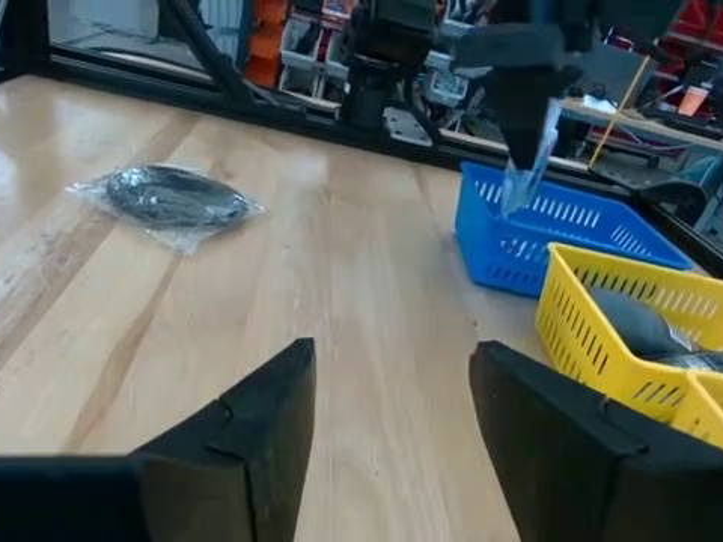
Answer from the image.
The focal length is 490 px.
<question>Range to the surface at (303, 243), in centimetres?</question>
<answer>38 cm.</answer>
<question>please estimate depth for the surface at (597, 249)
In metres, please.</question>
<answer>0.35 m.</answer>
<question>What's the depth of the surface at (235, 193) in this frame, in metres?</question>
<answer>0.39 m.</answer>
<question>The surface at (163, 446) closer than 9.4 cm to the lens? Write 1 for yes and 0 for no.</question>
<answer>1</answer>
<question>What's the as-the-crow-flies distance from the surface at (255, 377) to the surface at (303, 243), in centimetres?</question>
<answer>30 cm.</answer>
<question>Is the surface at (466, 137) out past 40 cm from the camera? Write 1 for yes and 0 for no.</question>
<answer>1</answer>
